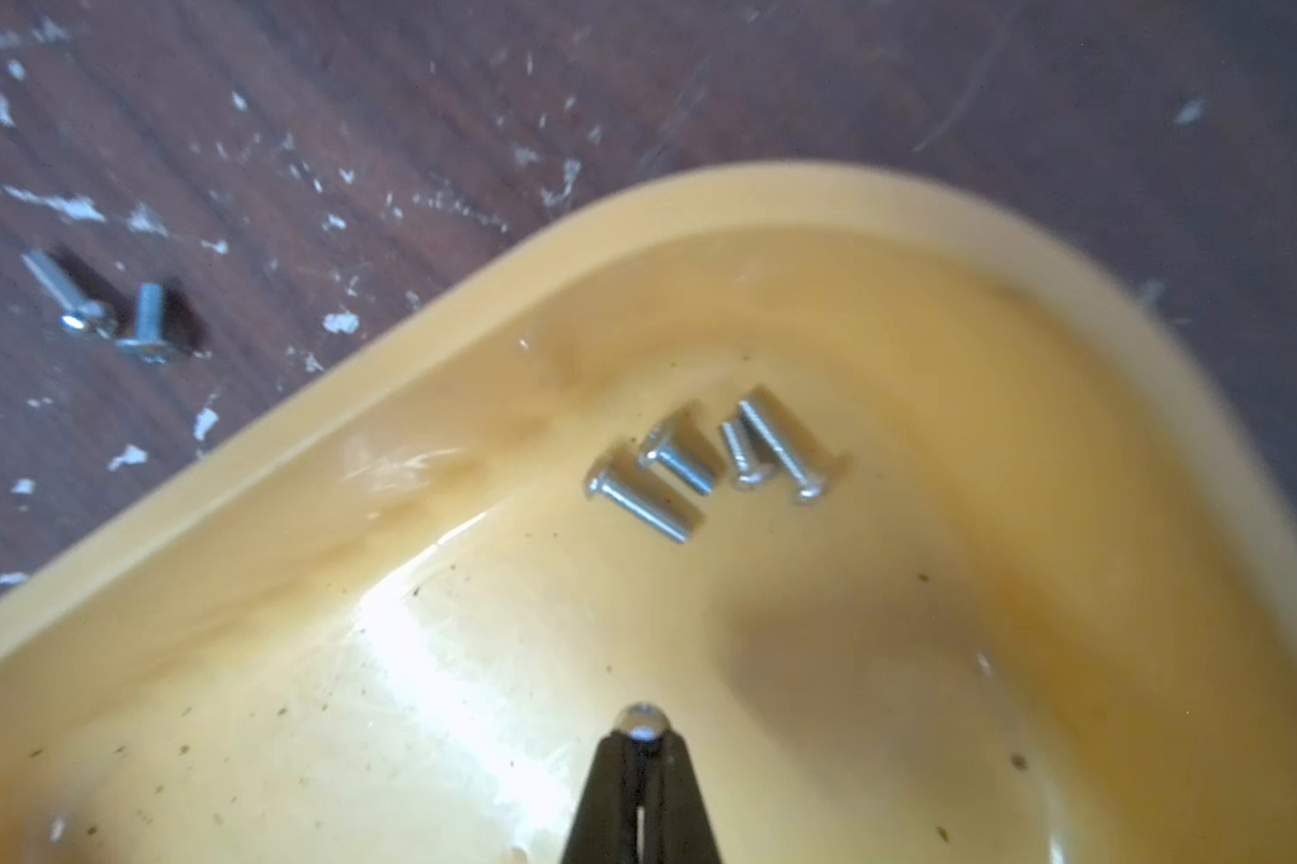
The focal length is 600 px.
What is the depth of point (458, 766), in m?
0.131
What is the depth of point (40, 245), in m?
0.135
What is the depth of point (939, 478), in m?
0.119
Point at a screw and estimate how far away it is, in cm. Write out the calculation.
Position in the image: (754, 405)
Edge pixels: (749, 396), (817, 496)
Apparent span = √((817 - 749)² + (496 - 396)²) = 121 px
Real span ≈ 2.3 cm
Distance = focal length · real span / apparent span = 600 · 2.3 / 121 = 11.4 cm
